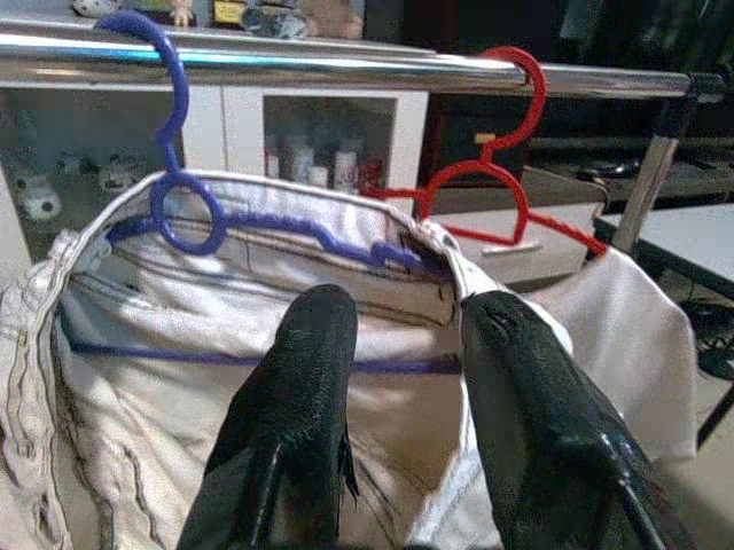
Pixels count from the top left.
Q1. Judging by depth only, is pixel column 680, row 23 nearer to the viewer than pixel column 182, row 188?
[A] Yes
[B] No
A1. [B]

Q2. What's the camera's distance to pixel column 30, row 238?
[A] 72 centimeters
[B] 48 centimeters
A2. [A]

Q3. Find the real distance, not the image one, between pixel column 182, row 188 and pixel column 30, row 238.
[A] 45 centimeters
[B] 66 centimeters
A3. [B]

Q4. What distance separates pixel column 263, row 307 from the camera?
[A] 12 centimeters
[B] 17 centimeters
[C] 8 centimeters
[D] 25 centimeters
A4. [D]

Q5. what depth is pixel column 257, row 319 at
[A] 45 centimeters
[B] 14 centimeters
[C] 25 centimeters
[D] 81 centimeters
A5. [C]

Q6. Depth estimate for pixel column 187, row 325, please.
[A] 25 centimeters
[B] 41 centimeters
[C] 65 centimeters
A6. [A]

